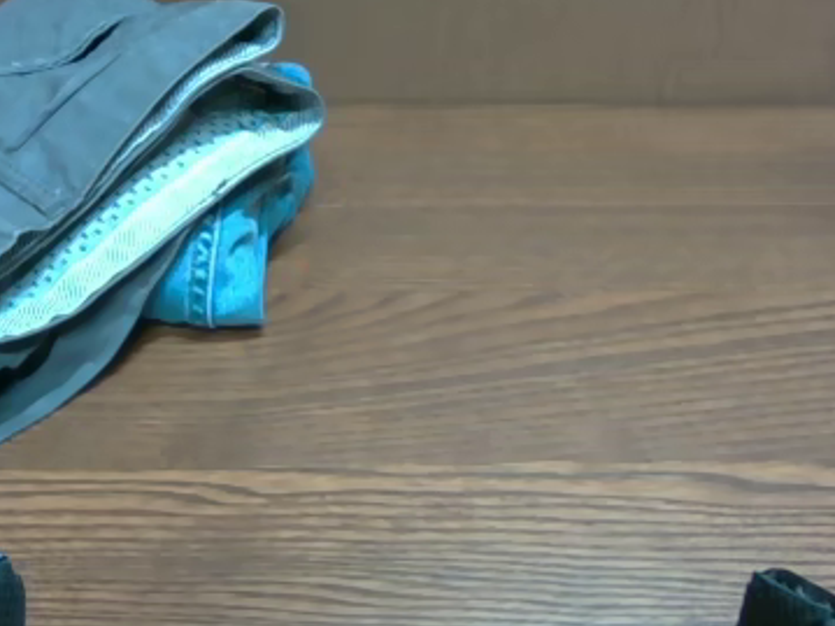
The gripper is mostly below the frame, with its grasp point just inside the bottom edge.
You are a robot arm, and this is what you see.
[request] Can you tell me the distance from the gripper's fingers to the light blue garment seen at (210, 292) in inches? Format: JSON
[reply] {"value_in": 11.2}
